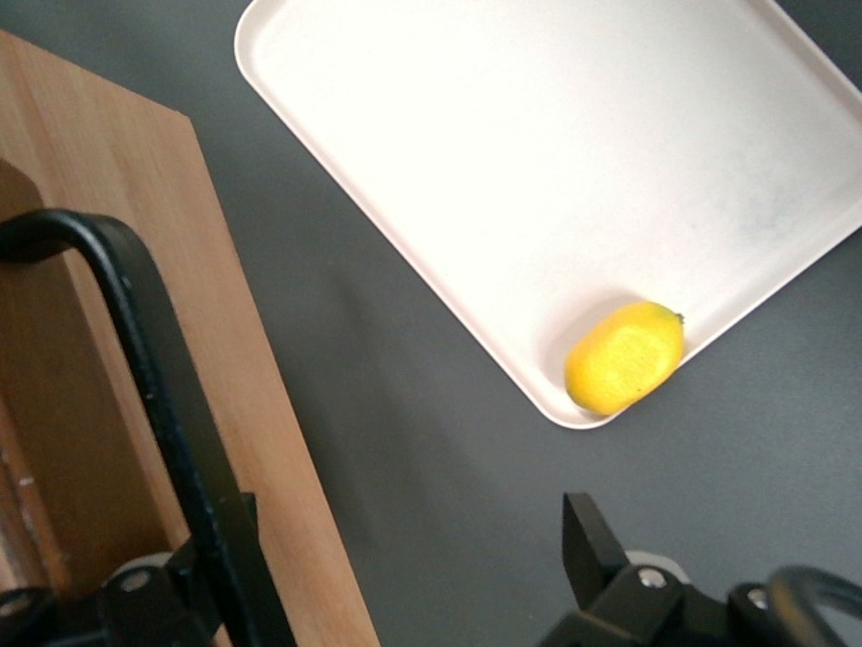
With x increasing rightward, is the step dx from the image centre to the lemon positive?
yes
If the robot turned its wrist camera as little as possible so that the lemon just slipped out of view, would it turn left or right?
left
